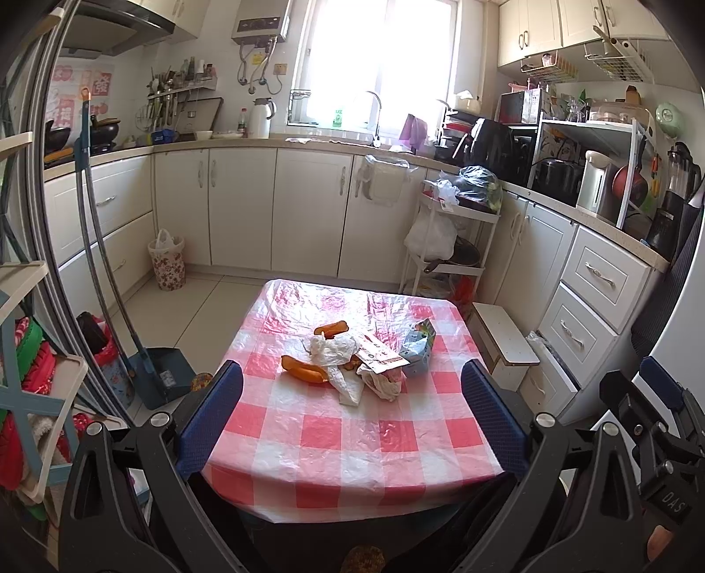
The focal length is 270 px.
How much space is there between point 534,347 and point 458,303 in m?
0.534

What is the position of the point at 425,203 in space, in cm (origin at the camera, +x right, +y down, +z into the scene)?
(34.0, -37.0, 115.1)

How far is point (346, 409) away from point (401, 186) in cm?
103.0

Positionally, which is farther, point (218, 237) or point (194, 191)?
point (218, 237)

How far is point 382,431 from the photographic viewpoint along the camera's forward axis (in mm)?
353

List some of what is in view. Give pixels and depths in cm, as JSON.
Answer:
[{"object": "white cart", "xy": [457, 210], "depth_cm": 105.6}, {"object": "torn printed wrapper", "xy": [381, 356], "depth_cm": 44.6}, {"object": "floral waste bin", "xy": [168, 265], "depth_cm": 121.9}, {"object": "light blue carton", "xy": [419, 351], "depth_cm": 44.8}, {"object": "red-and-white checked cloth", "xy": [335, 445], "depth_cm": 32.2}]

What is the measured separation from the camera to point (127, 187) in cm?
94.6

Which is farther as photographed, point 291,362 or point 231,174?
point 231,174

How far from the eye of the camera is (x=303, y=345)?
0.498 metres

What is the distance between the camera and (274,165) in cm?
120.5

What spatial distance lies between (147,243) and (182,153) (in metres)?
0.547

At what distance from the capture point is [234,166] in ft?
3.899

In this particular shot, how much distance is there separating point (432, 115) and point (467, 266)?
1176 mm

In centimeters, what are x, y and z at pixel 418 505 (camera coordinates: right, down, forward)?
(9.6, 31.1, 28.1)

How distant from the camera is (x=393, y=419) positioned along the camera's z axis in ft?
1.229

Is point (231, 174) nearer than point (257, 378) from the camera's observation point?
No

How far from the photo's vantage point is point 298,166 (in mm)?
1215

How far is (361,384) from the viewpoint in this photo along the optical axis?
42.5 cm
